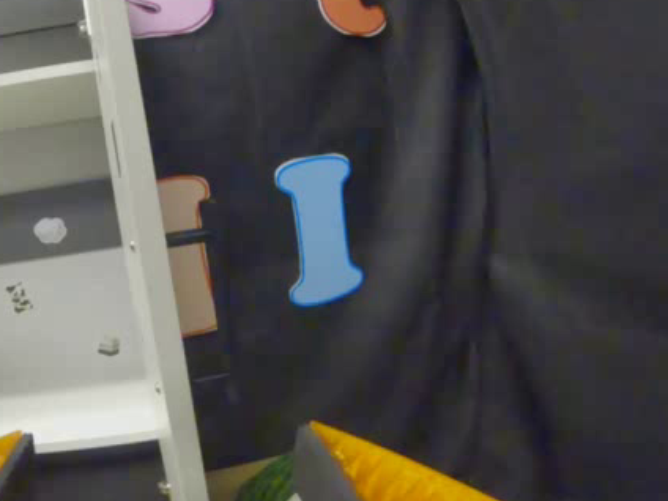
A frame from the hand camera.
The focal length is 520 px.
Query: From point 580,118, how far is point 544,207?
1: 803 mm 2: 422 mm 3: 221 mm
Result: 3
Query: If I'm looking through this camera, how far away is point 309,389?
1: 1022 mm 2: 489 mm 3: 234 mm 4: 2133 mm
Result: 1
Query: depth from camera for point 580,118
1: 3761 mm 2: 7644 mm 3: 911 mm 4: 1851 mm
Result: 3
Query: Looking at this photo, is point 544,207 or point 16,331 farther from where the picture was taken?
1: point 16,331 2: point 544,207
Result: 2
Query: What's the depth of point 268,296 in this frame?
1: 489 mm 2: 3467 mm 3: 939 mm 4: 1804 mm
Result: 3
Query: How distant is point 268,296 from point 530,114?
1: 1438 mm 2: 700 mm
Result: 2
